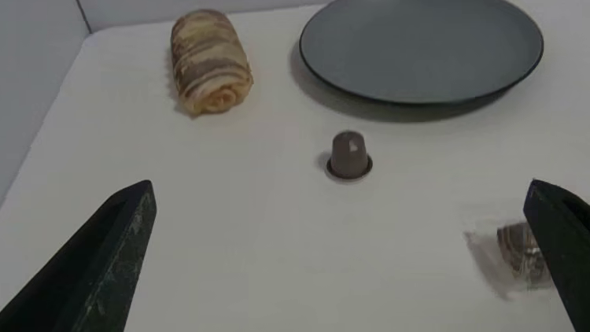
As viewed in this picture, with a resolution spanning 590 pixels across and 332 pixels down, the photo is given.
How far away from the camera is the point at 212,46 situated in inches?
18.41

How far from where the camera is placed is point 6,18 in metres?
0.447

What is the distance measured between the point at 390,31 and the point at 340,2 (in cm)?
6.9

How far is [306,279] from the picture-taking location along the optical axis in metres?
0.325

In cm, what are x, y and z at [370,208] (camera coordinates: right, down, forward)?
(5.4, 3.1, 36.3)

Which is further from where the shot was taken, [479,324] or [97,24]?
[97,24]

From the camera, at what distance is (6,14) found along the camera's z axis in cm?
44.8

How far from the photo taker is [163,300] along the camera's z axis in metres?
0.324

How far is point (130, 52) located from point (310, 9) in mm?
207

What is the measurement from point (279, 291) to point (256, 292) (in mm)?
15

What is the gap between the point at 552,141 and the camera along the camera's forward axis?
0.394 m

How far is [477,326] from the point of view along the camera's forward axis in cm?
28.9

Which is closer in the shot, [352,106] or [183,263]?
[183,263]

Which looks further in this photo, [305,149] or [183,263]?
[305,149]

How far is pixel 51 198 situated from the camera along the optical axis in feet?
1.327

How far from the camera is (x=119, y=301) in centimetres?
9.4

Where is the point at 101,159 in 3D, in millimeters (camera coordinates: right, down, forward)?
(-166, -5, 434)

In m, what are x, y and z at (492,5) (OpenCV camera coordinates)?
(0.202, -0.163, 0.528)

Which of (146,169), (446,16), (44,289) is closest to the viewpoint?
(44,289)

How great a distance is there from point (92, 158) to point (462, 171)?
0.305m

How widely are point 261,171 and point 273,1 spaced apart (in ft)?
0.928

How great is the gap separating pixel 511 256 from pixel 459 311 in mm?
45

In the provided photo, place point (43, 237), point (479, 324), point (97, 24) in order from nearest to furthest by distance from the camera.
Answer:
point (479, 324) → point (43, 237) → point (97, 24)
